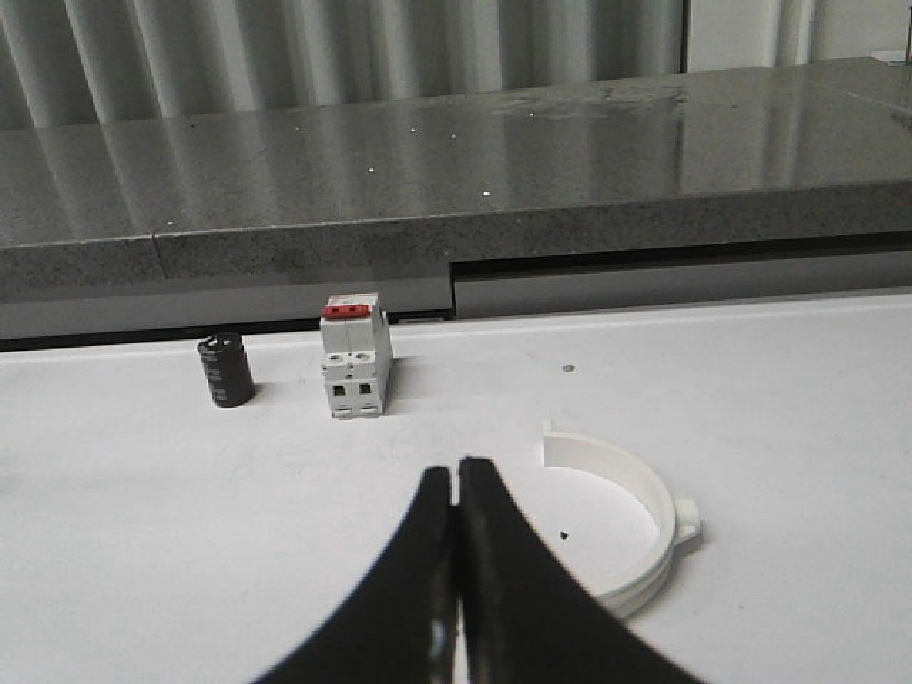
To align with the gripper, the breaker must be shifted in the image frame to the right.
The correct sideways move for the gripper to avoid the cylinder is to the right.
